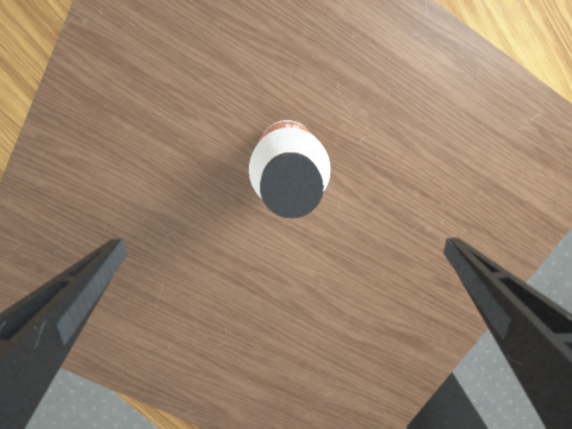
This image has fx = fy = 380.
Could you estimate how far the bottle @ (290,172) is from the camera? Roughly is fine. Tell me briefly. About 174 millimetres.
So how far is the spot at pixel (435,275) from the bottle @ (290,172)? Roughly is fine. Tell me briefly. Roughly 236 millimetres in a straight line.
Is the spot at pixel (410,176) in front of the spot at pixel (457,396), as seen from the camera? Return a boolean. True
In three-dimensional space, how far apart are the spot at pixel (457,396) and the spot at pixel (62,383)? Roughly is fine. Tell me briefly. About 1505 millimetres, straight-line.
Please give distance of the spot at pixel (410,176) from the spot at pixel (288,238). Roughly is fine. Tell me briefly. ~118 millimetres
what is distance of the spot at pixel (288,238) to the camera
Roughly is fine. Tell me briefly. About 337 millimetres from the camera.
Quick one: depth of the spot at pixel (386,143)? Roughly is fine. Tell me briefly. 313 millimetres from the camera.
